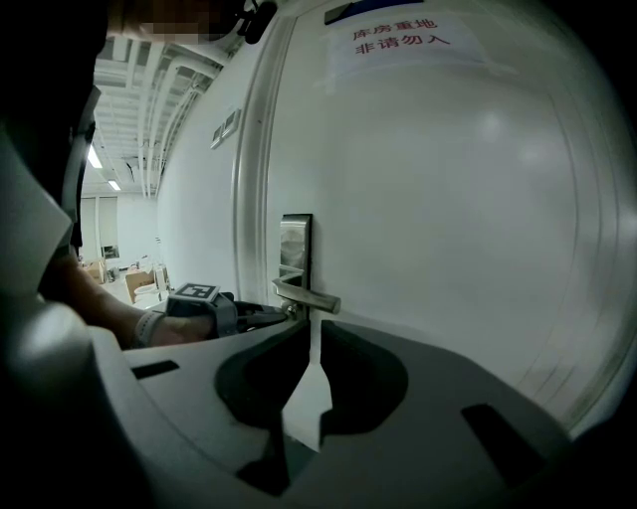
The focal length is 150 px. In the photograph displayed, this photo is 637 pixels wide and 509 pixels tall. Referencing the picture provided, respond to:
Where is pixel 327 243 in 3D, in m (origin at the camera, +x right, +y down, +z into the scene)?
(0.017, -0.005, 0.247)

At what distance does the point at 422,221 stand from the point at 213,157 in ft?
2.364

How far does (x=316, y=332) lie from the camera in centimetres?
28.1

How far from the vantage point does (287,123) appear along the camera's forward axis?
0.896 ft

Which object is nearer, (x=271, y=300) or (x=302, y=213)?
(x=302, y=213)

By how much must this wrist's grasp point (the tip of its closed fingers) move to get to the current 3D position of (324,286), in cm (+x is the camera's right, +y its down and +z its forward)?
(2.0, 1.9, 15.2)

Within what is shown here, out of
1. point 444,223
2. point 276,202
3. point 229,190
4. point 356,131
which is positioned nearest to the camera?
point 444,223

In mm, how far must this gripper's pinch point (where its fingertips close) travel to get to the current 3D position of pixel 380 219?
160

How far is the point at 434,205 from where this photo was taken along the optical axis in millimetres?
158

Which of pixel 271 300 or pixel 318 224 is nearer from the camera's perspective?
pixel 318 224

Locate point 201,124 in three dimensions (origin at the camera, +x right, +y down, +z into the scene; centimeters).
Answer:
(-71.1, -74.4, 62.5)

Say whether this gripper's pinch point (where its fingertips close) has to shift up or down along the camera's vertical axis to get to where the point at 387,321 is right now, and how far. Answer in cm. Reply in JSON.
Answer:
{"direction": "down", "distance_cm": 6.3}

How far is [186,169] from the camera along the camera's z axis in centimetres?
77.5

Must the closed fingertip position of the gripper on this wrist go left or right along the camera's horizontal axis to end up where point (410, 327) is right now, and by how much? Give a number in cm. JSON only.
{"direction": "right", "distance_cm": 14.4}

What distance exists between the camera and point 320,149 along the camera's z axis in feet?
0.776

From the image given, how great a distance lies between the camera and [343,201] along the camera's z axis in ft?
0.737

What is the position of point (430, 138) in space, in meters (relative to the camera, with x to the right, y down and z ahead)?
(0.150, -0.143, 0.146)

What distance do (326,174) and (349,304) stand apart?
220mm

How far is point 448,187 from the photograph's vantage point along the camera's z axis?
14.5 centimetres

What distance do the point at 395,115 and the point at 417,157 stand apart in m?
0.076

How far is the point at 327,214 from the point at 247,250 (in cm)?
22.9

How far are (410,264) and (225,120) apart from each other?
730 millimetres

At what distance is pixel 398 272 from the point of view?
0.627 feet

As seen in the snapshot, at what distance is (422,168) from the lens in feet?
0.522

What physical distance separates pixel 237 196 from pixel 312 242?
23.9 cm

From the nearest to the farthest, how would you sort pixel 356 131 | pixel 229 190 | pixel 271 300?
pixel 356 131, pixel 271 300, pixel 229 190

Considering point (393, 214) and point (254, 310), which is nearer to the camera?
point (393, 214)
